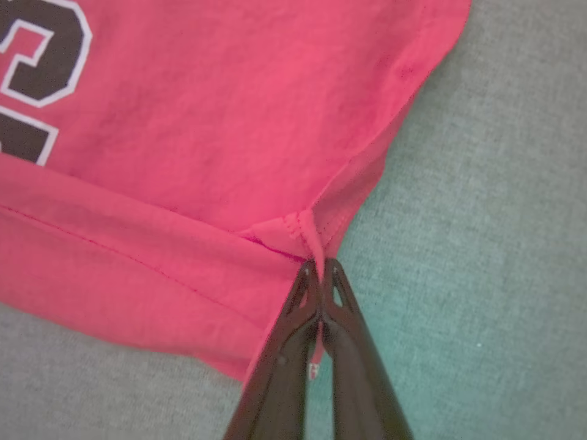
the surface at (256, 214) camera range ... 0.117m
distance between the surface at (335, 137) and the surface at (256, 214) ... 0.041m
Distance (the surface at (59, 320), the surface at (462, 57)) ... 0.192m
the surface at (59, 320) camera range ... 0.123m
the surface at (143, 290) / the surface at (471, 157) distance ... 0.138m
